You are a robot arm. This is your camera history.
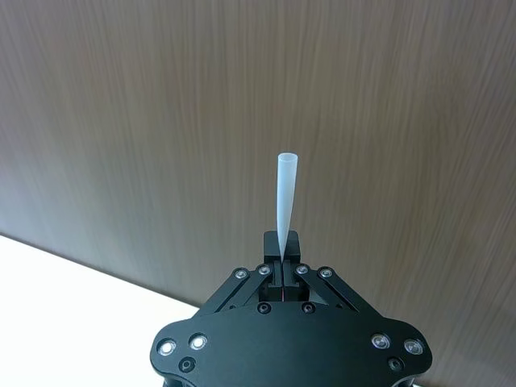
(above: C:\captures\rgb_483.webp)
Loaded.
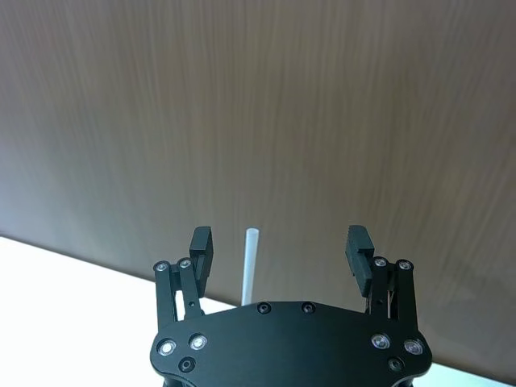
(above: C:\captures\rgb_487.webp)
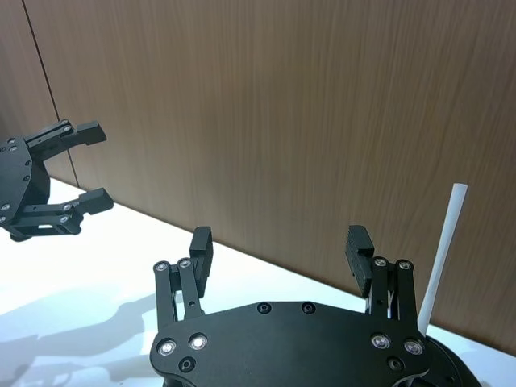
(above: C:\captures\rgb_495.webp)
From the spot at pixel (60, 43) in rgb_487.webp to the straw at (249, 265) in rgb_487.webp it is 10.7 in.
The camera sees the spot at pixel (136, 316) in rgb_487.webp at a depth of 16.1 in.
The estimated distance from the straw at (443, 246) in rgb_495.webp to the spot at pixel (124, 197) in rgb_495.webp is 20.8 in.
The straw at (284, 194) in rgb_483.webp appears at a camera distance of 6.1 in.
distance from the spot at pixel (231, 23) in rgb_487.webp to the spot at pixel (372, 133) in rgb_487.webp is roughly 5.3 in
